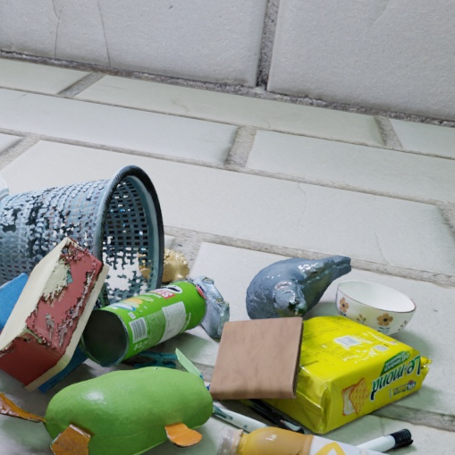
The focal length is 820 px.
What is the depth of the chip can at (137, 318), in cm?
103.6
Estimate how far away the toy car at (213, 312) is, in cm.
116.4
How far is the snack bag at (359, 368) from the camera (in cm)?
103.8
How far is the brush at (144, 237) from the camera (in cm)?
136.4
